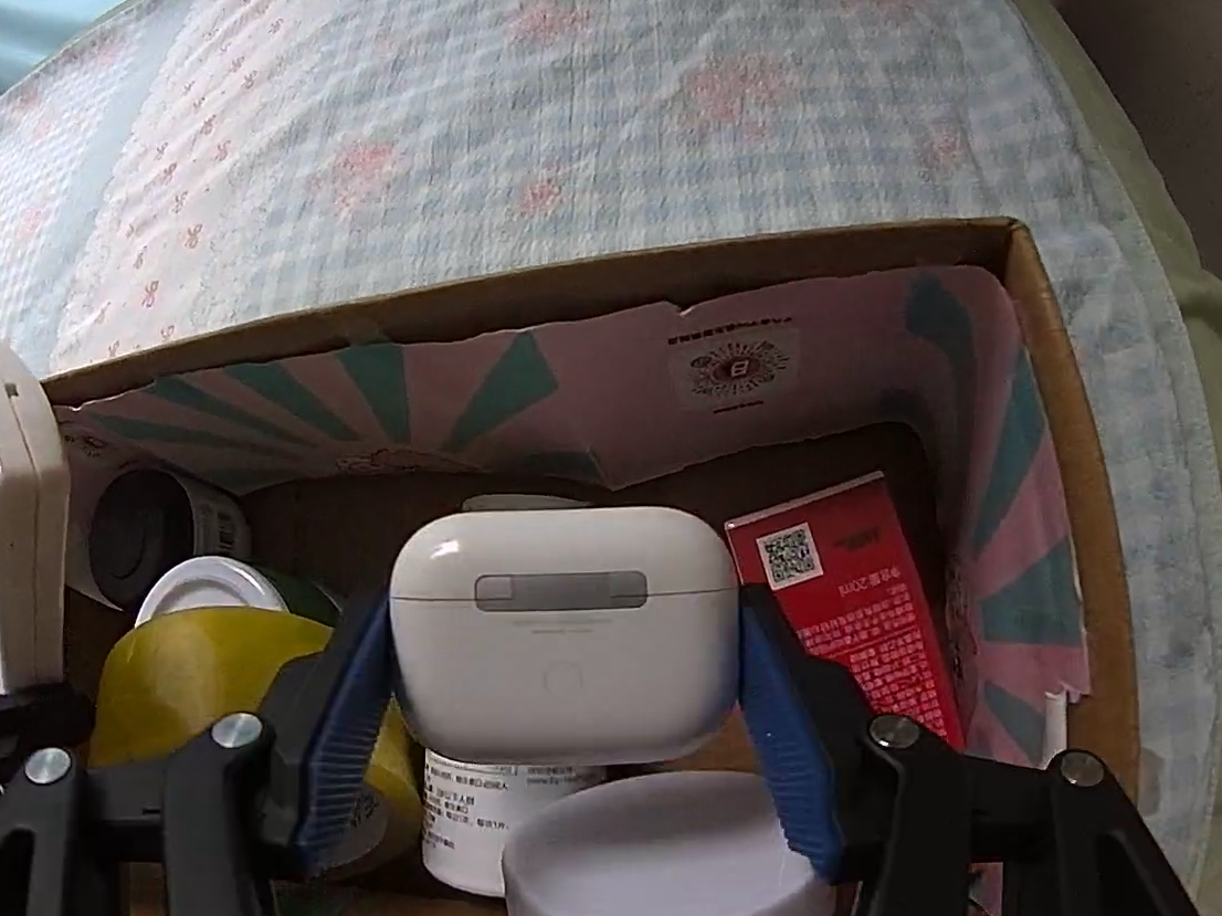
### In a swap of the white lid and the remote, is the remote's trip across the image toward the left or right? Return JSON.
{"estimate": "right"}

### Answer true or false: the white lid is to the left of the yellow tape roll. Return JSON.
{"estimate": "false"}

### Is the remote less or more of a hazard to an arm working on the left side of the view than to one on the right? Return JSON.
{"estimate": "more"}

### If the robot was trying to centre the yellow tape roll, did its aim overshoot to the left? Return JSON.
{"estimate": "no"}

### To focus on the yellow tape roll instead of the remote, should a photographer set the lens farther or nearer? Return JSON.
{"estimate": "farther"}

